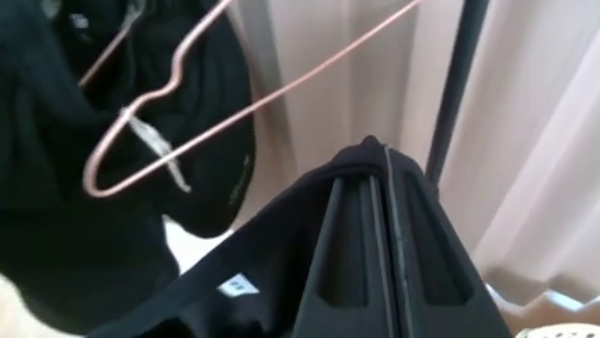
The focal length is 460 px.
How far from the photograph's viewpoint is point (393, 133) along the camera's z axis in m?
0.825

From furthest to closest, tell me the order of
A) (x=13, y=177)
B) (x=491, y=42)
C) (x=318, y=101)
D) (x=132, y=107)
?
(x=318, y=101)
(x=491, y=42)
(x=132, y=107)
(x=13, y=177)

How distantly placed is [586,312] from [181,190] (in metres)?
1.253

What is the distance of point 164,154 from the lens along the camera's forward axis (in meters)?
0.599

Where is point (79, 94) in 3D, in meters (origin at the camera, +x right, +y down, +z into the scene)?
(-0.205, -0.069, 0.448)

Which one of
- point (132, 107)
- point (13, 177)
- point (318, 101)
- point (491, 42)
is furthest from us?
point (318, 101)

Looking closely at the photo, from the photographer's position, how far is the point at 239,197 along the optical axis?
2.718 feet

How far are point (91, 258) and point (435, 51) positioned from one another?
0.534 metres

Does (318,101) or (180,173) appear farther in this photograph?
(318,101)

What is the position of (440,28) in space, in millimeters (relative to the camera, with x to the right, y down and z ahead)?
(199, -198, 630)

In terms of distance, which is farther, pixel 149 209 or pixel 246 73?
pixel 246 73

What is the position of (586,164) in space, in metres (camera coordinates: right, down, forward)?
(0.540, -0.009, 0.805)

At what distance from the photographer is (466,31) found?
371 mm

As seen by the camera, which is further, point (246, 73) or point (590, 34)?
point (246, 73)

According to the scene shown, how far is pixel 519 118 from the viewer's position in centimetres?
75.3

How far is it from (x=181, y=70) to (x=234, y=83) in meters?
0.121

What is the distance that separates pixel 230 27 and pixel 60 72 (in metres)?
0.348

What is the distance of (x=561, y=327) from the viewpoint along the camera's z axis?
937 mm

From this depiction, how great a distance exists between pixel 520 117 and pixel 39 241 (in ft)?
2.338

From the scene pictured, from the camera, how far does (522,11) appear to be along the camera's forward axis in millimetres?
615

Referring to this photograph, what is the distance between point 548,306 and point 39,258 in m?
1.333

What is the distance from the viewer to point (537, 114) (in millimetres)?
727

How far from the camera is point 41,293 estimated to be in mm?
533
